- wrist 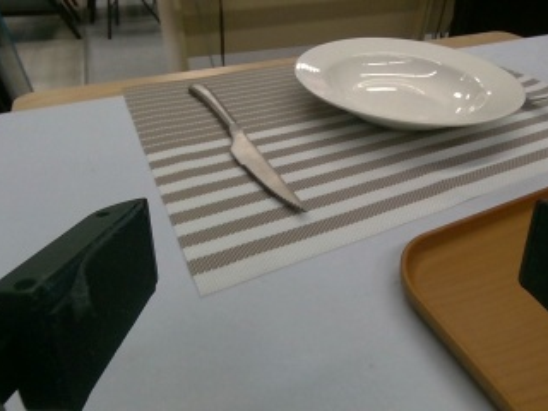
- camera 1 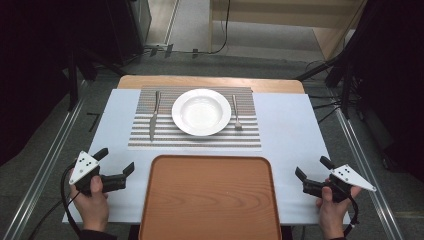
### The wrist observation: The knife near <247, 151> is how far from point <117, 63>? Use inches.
99.2

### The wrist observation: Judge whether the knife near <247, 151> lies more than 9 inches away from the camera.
Yes.

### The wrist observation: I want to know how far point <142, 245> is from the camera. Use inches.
3.5

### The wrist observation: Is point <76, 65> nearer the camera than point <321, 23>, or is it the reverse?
point <321, 23>

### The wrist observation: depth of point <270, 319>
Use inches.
7.3

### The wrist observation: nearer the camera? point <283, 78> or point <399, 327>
point <399, 327>

